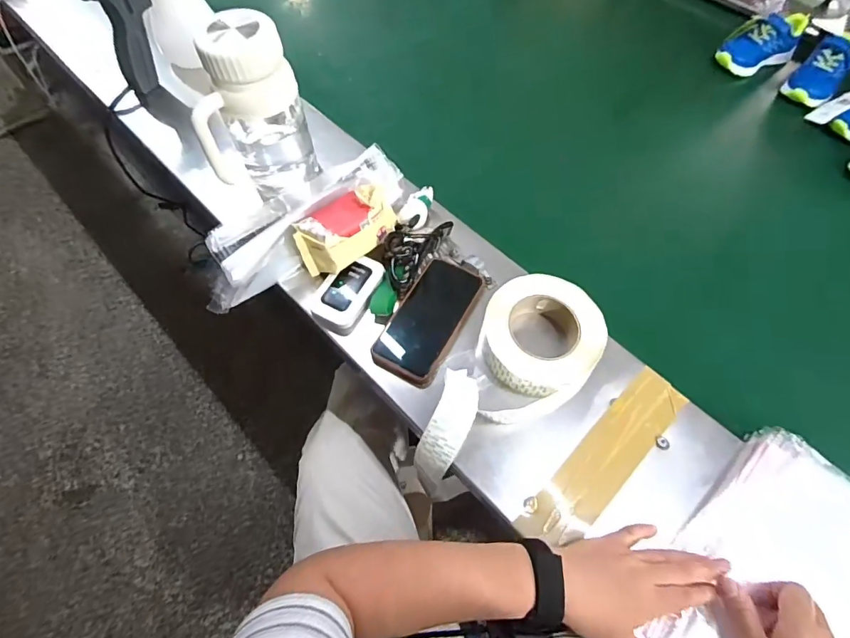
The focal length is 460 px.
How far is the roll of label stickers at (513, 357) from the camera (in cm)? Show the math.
Opposite edges: (575, 284), (432, 495)
Actual size across the view ≈ 28.7 cm
Apparent size = sqrt((575 - 432)^2 + (495 - 284)^2) = 255 px
Distance from the camera = focal length * actual size / apparent size = 460 * 28.7 / 255 = 51.8 cm
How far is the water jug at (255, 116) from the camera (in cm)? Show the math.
Opposite edges: (215, 13), (275, 196)
Actual size across the view ≈ 24.2 cm
Apparent size = sqrt((275 - 215)^2 + (196 - 13)^2) = 193 px
Distance from the camera = focal length * actual size / apparent size = 460 * 24.2 / 193 = 57.7 cm
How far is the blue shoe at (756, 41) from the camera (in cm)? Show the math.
Opposite edges: (714, 59), (808, 24)
Actual size across the view ≈ 18.1 cm
Apparent size = sqrt((808 - 714)^2 + (59 - 24)^2) = 100 px
Distance from the camera = focal length * actual size / apparent size = 460 * 18.1 / 100 = 83.3 cm
